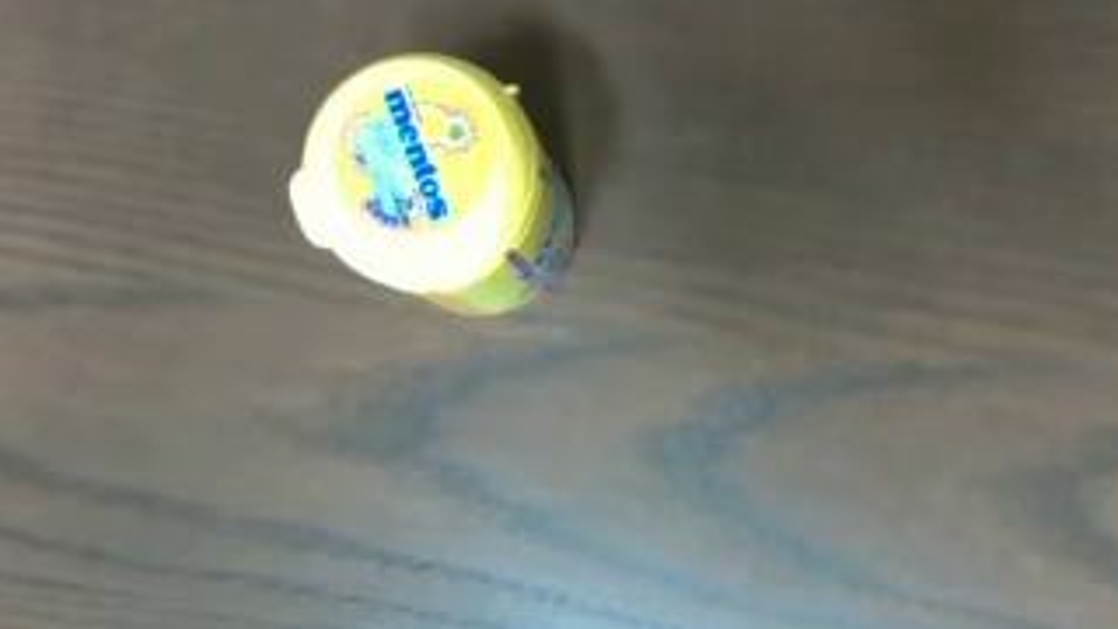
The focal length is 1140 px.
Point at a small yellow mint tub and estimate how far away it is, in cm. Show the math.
Pixel: (427, 183)
Opposite edges: (403, 292), (485, 73)
Span in the image = √((485 - 403)² + (292 - 73)²) = 234 px
Real span ≈ 5.5 cm
Distance from the camera = focal length · real span / span in the image = 1140 · 5.5 / 234 = 26.8 cm
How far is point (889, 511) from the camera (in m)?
0.342
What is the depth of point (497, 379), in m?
0.351
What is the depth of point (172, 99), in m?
0.363
